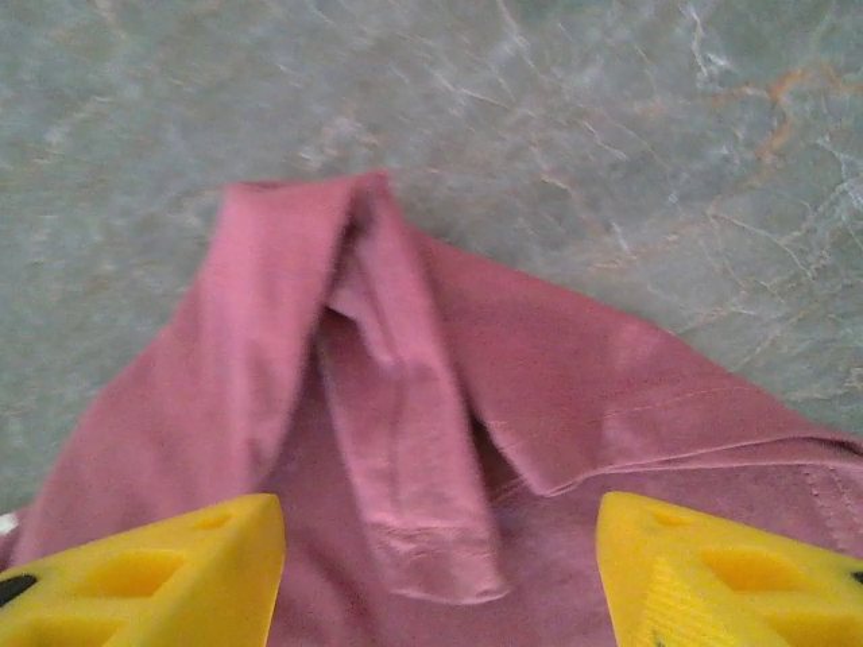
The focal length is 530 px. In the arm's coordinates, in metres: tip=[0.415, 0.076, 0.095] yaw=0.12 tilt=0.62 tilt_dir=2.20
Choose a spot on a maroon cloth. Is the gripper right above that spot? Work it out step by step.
Maroon cloth: pixel (438, 407)
Spot straight below the gripper: (507, 459)
Offset right in the image ≈ -0.020 m
Offset up in the image ≈ 0.015 m
Image right, in the arm's axes = (cos(yaw), sin(yaw)) = (cos(0.12), sin(0.12)) = (0.993, 0.120)
Image up, in the arm's axes = (-sin(yaw), cos(yaw)) = (-0.120, 0.993)
Move = offset right · image right + offset up · image up = -0.020 · (0.993, 0.120) + 0.015 · (-0.120, 0.993) = (-0.022, 0.012) m
Goal = tip + move = (0.415, 0.076) + (-0.022, 0.012) = (0.393, 0.088) m
Length of the move = √((-0.022)² + 0.012²) = 0.025 m
Lined up (within 0.02 m)? 0.025 ≥ 0.02, so no
